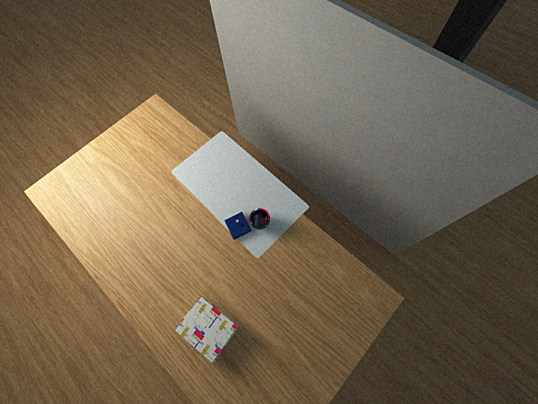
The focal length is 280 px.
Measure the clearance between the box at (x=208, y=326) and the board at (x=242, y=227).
about 18.1 cm

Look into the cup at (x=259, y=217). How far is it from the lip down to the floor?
about 4.2 cm

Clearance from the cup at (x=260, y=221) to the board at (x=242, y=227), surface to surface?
about 0.8 cm

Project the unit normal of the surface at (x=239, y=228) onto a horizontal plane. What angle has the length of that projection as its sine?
about 3°

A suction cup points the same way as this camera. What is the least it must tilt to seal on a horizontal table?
about 23°

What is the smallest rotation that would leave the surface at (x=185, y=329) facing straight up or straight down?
about 0°

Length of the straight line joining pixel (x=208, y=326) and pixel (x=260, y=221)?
about 32.0 cm

